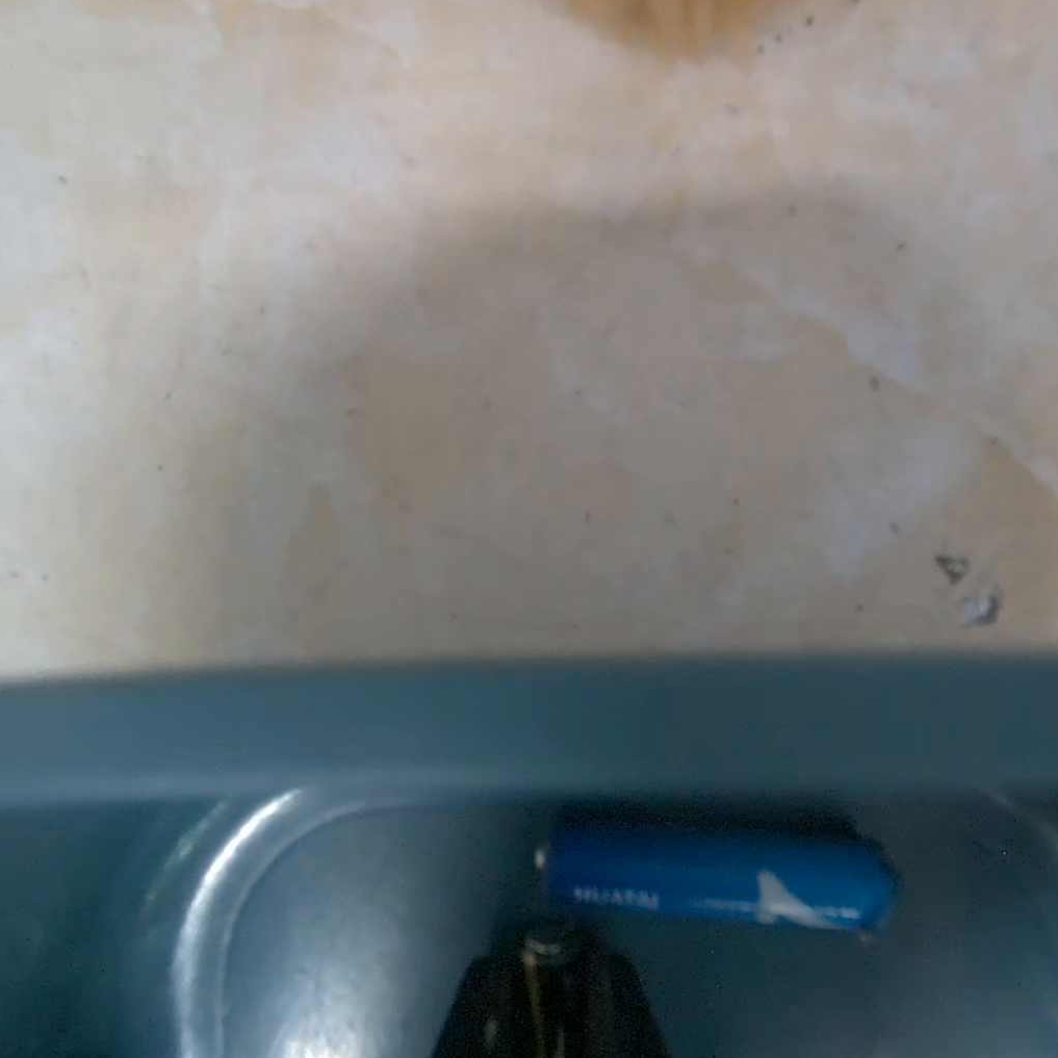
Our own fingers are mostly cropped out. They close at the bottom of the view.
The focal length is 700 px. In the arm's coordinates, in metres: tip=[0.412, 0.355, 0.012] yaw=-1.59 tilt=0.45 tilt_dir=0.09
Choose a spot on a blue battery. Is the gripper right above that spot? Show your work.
Blue battery: pixel (715, 882)
Where the gripper would land: (553, 1008)
Error right in the image ~ 0.020 m
Error up in the image ~ 0.020 m
Image right, in the arm's axes = (cos(yaw), sin(yaw)) = (cos(-1.59), sin(-1.59)) = (-0.019, -1.000)
Image up, in the arm's axes = (-sin(yaw), cos(yaw)) = (1.000, -0.019)
Move = error right * image right + error up * image up = 0.020 * (-0.019, -1.000) + 0.020 * (1.000, -0.019) = (0.020, -0.020) m
New position = tip + move = (0.412, 0.355) + (0.020, -0.020) = (0.432, 0.335) m
Distance to move = sqrt(0.020**2 + (-0.020)**2) = 0.028 m
Lined up (within 0.02 m)? 0.028 >= 0.02, so no
